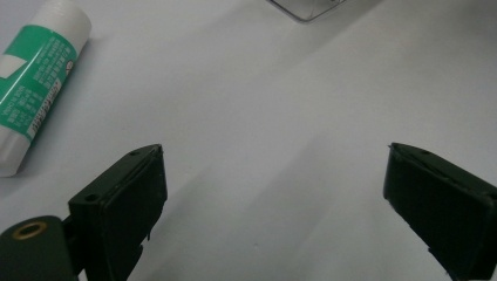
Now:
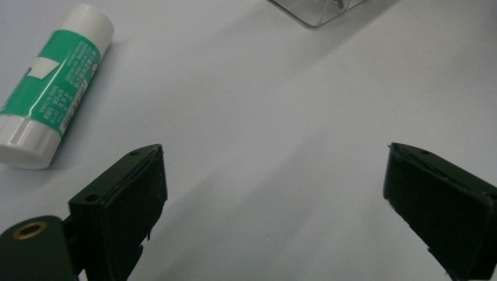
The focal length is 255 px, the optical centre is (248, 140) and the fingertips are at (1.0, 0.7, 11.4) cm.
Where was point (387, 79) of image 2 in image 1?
[383, 74]
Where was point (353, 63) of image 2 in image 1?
[346, 58]
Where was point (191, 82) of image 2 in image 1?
[175, 80]
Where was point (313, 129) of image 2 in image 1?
[306, 128]
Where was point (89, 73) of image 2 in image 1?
[63, 71]
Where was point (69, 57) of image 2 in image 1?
[38, 54]
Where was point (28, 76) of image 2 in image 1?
out of view
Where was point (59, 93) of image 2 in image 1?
[26, 93]
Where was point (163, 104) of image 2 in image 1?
[145, 104]
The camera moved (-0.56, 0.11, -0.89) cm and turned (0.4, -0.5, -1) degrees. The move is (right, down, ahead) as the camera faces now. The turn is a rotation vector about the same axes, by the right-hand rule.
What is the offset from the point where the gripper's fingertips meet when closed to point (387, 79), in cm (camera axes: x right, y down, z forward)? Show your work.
Match in image 1: (383, 74)
Lens distortion: small
With the camera's turn undone = (383, 74) rotated by (-0.4, 0.5, 1) degrees = (387, 78)
Shift in y = 78 - 79 = -1 px, too small to triangulate
Depth by eye ~ 18.2 cm
Right of the camera = (x - centre x) * depth / focal length = (387 - 248) * 18.2 / 255 = 9.9 cm
Down from the camera = (y - centre y) * depth / focal length = (79 - 140) * 18.2 / 255 = -4.4 cm
From the fingertips = (right, down, depth) - fingertips = (9.9, -4.4, 18.2) - (1.0, 0.7, 11.4) = (8.9, -5.1, 6.8) cm
Between the fingers? no
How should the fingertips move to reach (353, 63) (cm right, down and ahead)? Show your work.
Match in image 1: (346, 58)
Lens distortion: small
With the camera's turn undone = (346, 58) rotated by (-0.4, 0.5, 1) degrees = (350, 61)
Shift in x = 350 - 353 = -3 px, too small to triangulate
Depth by eye ~ 18.6 cm
Right of the camera = (x - centre x) * depth / focal length = (353 - 248) * 18.6 / 255 = 7.7 cm
Down from the camera = (y - centre y) * depth / focal length = (63 - 140) * 18.6 / 255 = -5.6 cm
From the fingertips = (right, down, depth) - fingertips = (7.7, -5.6, 18.6) - (1.0, 0.7, 11.4) = (6.7, -6.3, 7.2) cm
Between the fingers? no
